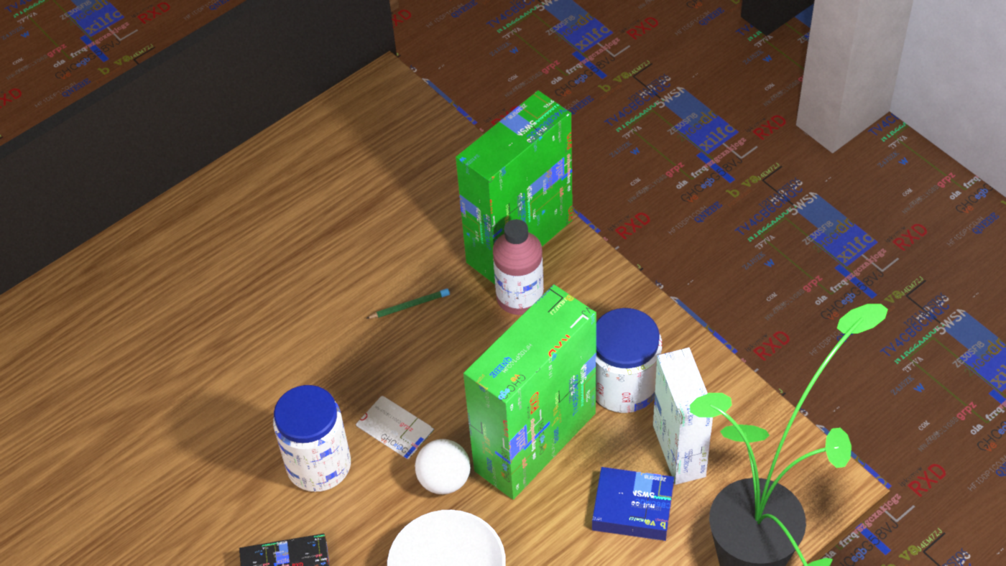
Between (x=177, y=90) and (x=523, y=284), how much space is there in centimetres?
53.5

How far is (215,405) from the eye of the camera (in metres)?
2.161

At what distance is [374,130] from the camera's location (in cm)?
242.2

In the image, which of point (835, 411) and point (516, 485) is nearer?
point (516, 485)

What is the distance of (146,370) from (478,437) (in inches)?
18.89

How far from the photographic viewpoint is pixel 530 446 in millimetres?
2012

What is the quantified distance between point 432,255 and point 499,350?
393 mm

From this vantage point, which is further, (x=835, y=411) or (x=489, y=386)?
(x=835, y=411)

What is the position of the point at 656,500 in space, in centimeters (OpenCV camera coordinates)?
(18.3, 26.1, 202.4)

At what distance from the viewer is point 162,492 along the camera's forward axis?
2090 millimetres

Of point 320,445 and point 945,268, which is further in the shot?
point 945,268

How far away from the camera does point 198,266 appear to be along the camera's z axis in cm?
229.3

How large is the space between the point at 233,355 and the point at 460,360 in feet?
0.974

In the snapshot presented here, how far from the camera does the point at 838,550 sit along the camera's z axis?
291.0 centimetres

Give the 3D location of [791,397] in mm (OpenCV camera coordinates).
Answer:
(527, 209, 3093)

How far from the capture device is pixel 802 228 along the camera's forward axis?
3319mm

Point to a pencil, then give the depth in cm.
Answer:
(410, 304), 223.1 cm

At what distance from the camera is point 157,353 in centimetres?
221.2
